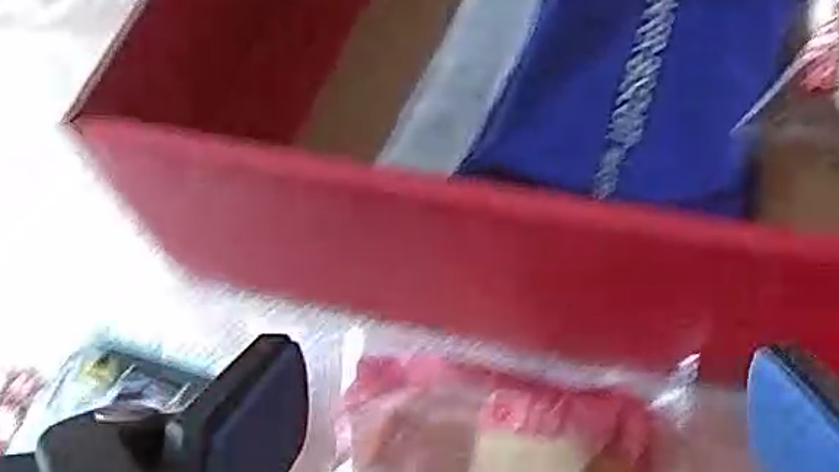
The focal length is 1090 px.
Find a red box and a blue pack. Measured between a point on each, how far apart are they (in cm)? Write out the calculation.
Red box: pixel (663, 303), depth: about 22.7 cm
Blue pack: pixel (656, 40), depth: about 29.1 cm
Difference in the image plane: about 6.0 cm
Depth difference = 29.1 - 22.7 = 6.4 cm
Distance = sqrt(difference in the image plane^2 + depth difference^2) = sqrt(6.0^2 + 6.4^2) = 8.8 cm
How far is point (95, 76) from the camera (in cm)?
25.8
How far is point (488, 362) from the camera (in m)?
0.268
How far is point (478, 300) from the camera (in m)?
0.252
